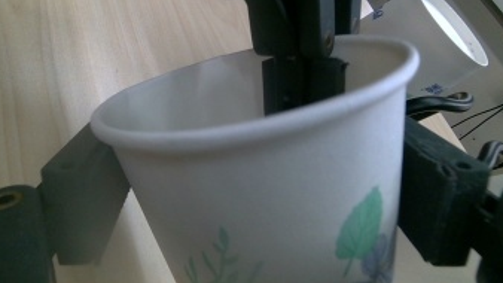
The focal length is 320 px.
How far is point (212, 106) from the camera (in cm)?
10.7
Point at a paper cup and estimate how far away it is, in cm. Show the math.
Pixel: (415, 18)
Edges: (390, 0), (458, 84)
Size in the image = sqrt((458 - 390)^2 + (84 - 0)^2) = 108 px
True size: about 5.3 cm
Distance = focal length * true size / size in the image = 320 * 5.3 / 108 = 15.7 cm
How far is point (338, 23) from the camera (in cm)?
10.1
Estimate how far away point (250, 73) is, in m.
0.10
